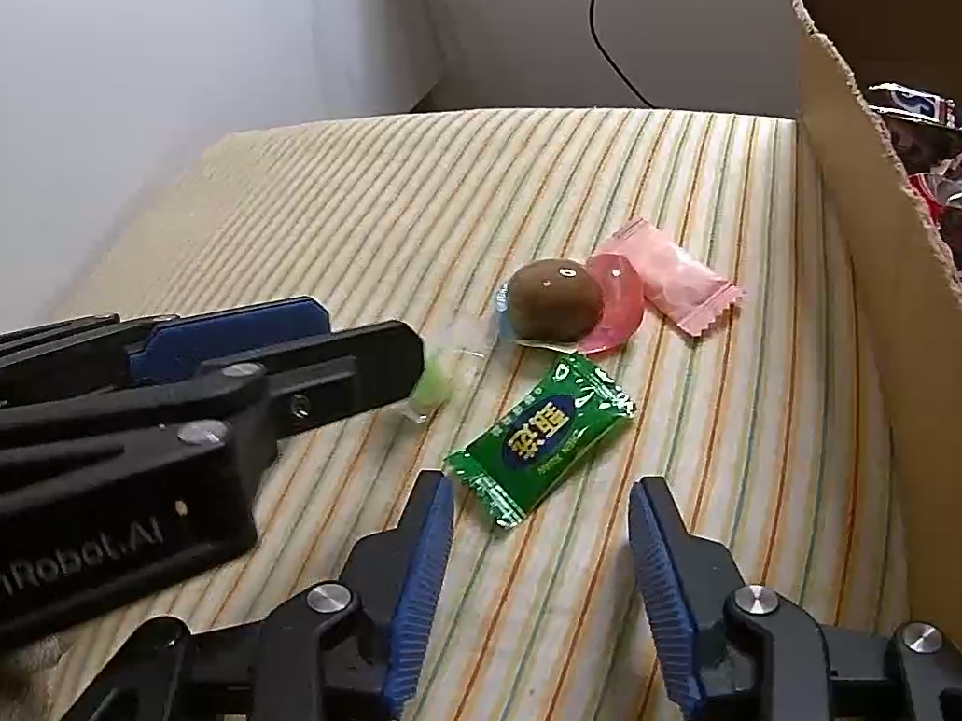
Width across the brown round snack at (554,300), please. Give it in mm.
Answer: Something like 27 millimetres.
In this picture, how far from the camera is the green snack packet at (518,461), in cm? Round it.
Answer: Roughly 14 centimetres from the viewpoint.
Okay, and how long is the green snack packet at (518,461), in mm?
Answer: 45 millimetres end to end.
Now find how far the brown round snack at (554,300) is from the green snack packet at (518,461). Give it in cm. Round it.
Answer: approx 5 centimetres
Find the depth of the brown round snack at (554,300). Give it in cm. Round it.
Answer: Somewhere near 16 centimetres.
